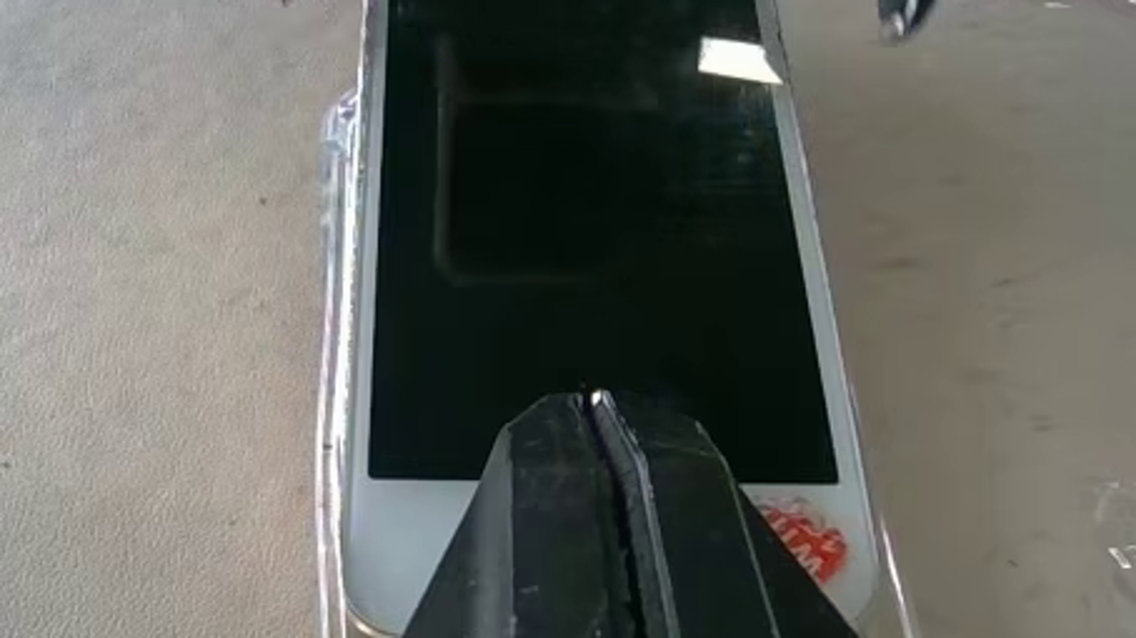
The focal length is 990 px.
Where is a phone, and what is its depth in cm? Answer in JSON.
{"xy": [584, 216], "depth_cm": 12.1}
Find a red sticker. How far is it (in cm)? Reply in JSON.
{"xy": [816, 544], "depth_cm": 10.4}
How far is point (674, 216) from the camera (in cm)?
12.2
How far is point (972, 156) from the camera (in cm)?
15.4
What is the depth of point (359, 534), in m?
0.10
